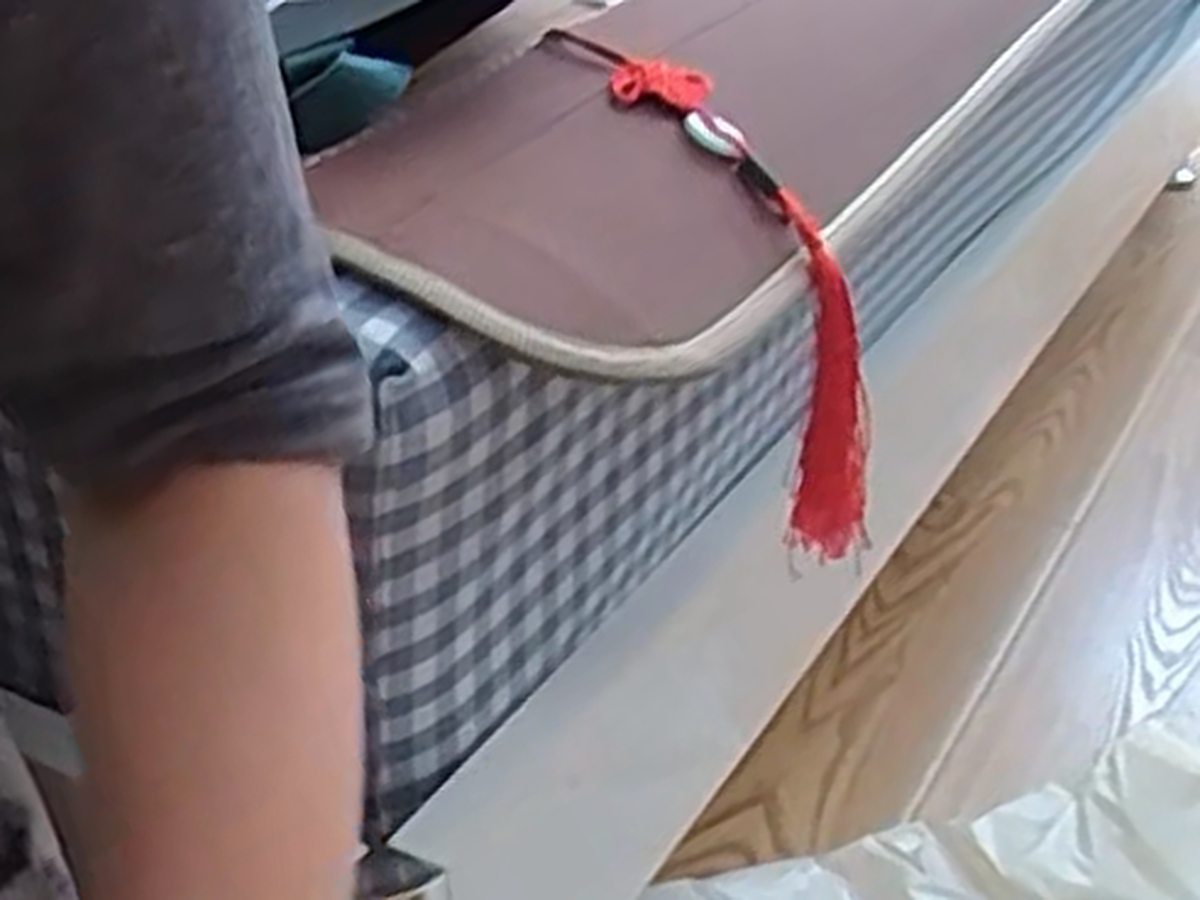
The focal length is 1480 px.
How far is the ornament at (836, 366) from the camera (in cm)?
56.3
